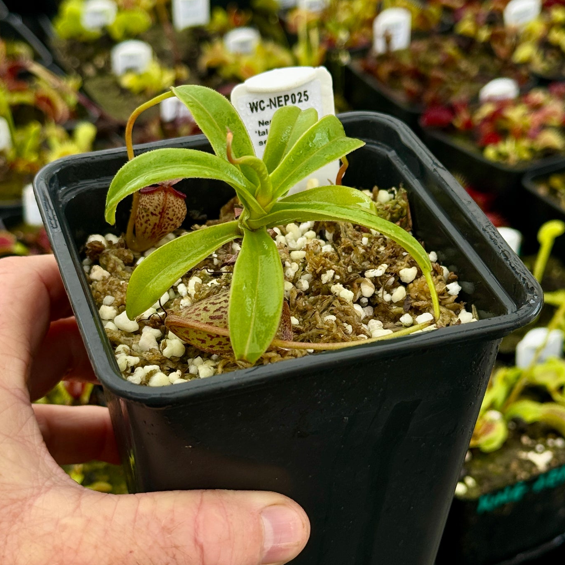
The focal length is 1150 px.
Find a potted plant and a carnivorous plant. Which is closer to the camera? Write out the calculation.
Potted plant: at (525, 455), depth ≈ 48.3 cm
Carnivorous plant: at (257, 215), depth ≈ 30.9 cm
Comparison: 30.9 < 48.3
Closer: carnivorous plant
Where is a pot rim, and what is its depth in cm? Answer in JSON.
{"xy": [304, 362], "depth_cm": 28.3}
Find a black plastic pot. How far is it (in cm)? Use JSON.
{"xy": [510, 523], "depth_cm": 47.7}
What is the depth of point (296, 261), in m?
0.346
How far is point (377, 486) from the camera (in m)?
0.328
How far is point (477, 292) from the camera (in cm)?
32.4
